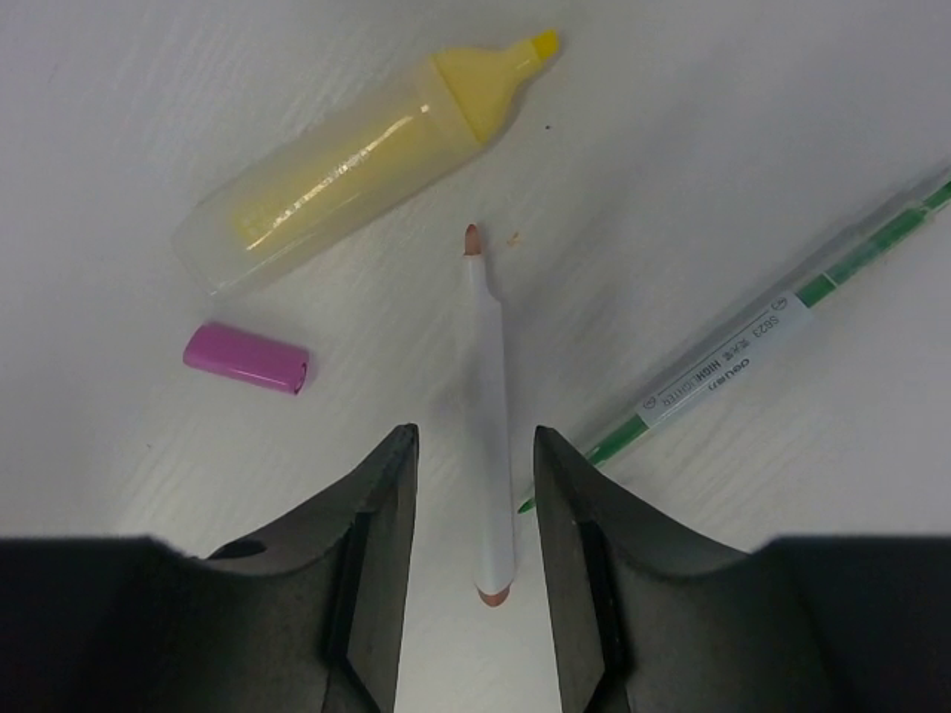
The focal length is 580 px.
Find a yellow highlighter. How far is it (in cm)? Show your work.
Location: (421, 125)
Opposite edges: (189, 268), (558, 38)
Apparent span = sqrt((558 - 189)^2 + (268 - 38)^2) = 435 px
Real span: about 10.6 cm
Depth = focal length * real span / apparent span = 580 * 10.6 / 435 = 14.1 cm
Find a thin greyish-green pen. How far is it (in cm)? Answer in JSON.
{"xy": [913, 216], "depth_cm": 13.6}
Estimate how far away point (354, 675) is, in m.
0.074
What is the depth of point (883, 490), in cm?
16.4
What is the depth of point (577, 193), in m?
0.142
